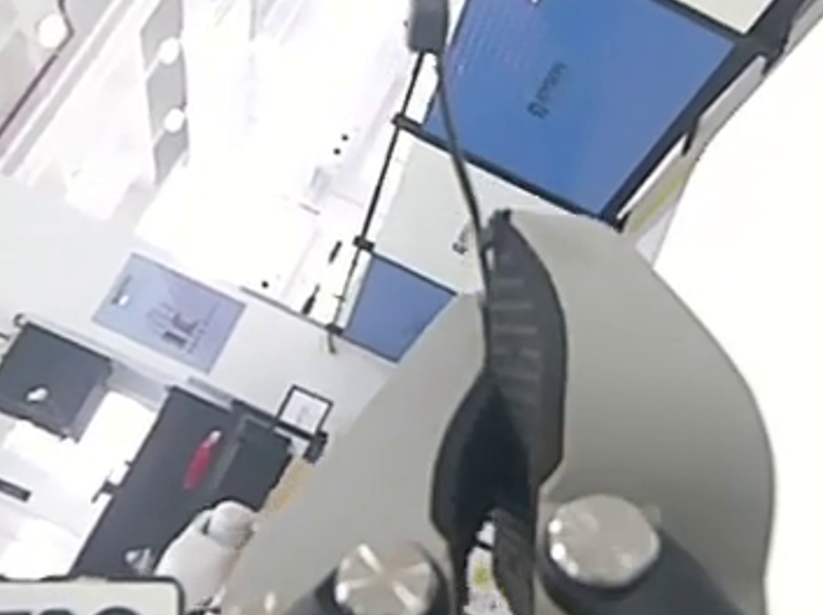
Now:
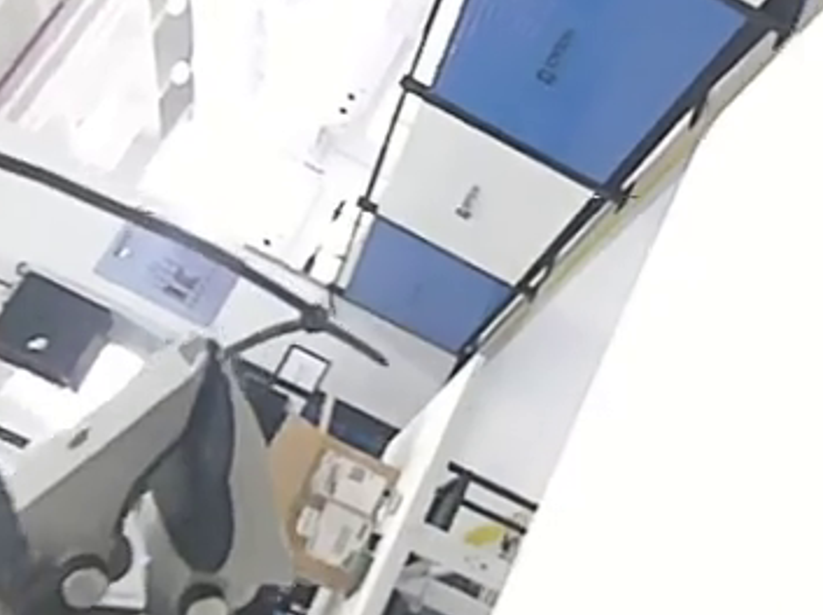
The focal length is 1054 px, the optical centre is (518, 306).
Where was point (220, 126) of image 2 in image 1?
[214, 171]
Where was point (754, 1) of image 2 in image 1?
[740, 26]
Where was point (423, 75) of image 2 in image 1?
[414, 113]
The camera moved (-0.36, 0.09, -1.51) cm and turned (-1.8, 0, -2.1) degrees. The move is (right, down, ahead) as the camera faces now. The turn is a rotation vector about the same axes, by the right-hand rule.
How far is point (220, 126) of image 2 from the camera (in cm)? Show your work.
In image 1: (214, 171)
Lens distortion: small
Corrected for the turn = (214, 171) rotated by (1.8, 0, 2.1) degrees = (218, 126)
Parallax in x = 218 - 220 = -2 px, too small to triangulate
Depth ≈ 862.6 cm
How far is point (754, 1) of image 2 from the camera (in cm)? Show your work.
In image 1: (740, 26)
Lens distortion: small
Corrected for the turn = (740, 26) rotated by (1.8, 0, 2.1) degrees = (753, -1)
Parallax in y = -1 - 1 = -2 px, too small to triangulate
Depth ≈ 334.2 cm
